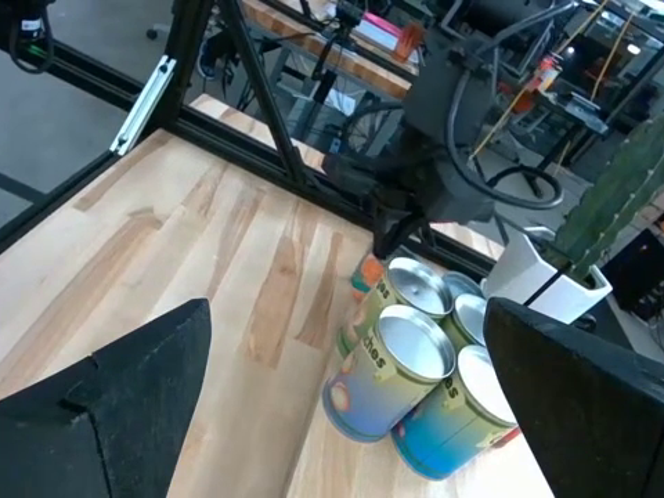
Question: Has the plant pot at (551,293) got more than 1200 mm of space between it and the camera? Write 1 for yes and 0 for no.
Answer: 0

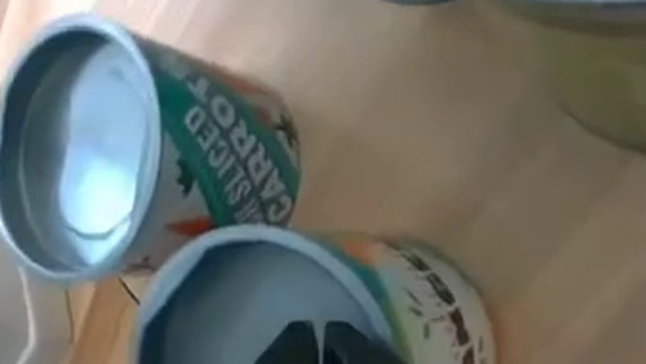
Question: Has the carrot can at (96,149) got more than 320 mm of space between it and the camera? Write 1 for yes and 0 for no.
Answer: 0

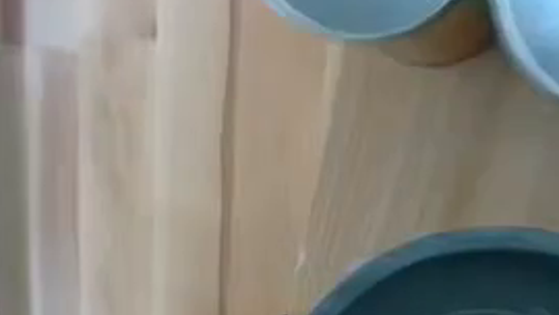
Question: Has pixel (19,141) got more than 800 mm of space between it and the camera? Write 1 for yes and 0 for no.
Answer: 0

